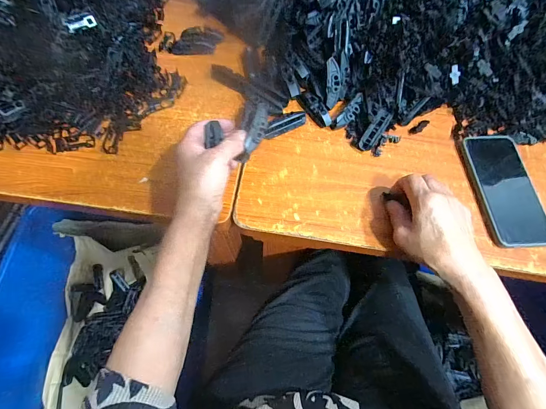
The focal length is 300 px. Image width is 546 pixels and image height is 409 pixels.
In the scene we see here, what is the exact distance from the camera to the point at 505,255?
0.374 metres

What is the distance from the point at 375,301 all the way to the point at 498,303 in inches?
9.06

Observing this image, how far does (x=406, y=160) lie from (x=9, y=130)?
577mm

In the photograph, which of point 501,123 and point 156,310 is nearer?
point 156,310

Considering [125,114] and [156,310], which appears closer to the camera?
[156,310]

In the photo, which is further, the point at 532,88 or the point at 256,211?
the point at 532,88

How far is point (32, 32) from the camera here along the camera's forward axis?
1.413ft

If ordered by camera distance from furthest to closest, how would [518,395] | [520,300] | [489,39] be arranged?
[520,300], [489,39], [518,395]

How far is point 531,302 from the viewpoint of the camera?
712mm

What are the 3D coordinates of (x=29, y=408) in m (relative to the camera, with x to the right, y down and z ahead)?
(-0.579, 0.485, 0.702)

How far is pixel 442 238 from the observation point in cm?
30.8

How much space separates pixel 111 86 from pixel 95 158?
118mm

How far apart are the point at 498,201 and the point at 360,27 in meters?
0.317

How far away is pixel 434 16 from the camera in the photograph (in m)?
0.420

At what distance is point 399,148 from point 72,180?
0.465 meters

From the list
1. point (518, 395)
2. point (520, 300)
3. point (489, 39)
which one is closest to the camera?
point (518, 395)

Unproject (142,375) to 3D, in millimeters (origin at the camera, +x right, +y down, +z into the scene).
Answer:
(-123, 161, 277)

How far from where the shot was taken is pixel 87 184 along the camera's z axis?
401mm

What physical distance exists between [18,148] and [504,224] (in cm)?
67.8

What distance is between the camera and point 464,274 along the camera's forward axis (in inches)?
11.53

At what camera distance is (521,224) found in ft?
1.239

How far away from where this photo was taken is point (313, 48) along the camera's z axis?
1.502 ft

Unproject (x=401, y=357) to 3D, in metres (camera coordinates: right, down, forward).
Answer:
(0.199, 0.238, 0.460)
